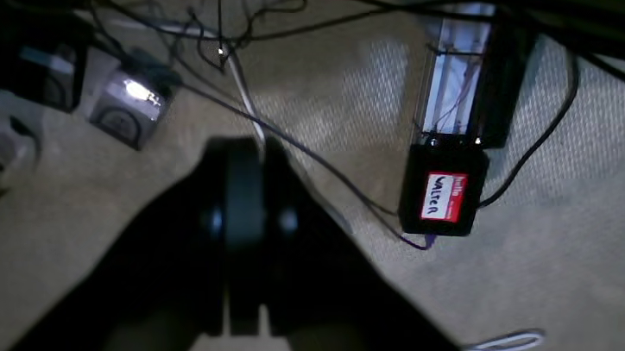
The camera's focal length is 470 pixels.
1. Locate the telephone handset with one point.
Not in view
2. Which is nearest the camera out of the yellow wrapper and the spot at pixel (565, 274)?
No yellow wrapper in view
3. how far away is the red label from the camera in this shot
67 cm
